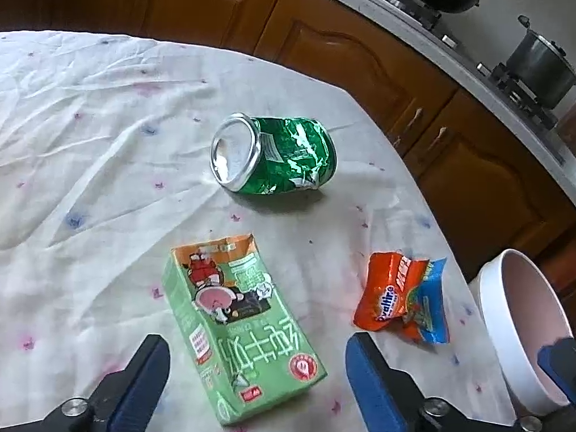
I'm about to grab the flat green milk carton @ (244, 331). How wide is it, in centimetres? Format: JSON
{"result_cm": 5.0}
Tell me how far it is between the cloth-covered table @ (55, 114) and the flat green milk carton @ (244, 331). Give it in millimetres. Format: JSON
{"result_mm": 212}
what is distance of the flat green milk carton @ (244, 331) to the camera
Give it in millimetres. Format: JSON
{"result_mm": 153}
